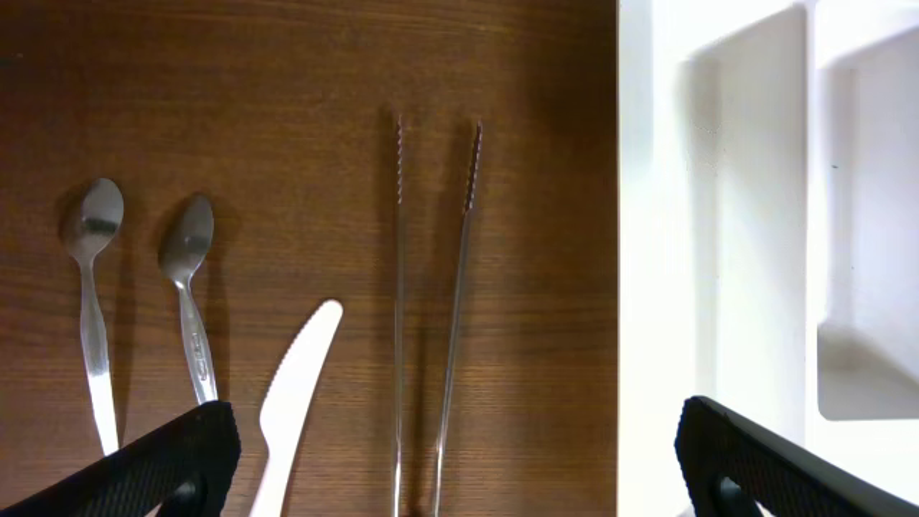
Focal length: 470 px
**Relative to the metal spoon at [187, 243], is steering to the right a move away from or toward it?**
away from

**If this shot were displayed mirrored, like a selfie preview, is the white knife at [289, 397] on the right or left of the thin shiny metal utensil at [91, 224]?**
left

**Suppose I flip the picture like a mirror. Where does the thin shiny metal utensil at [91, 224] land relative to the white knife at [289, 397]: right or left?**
right

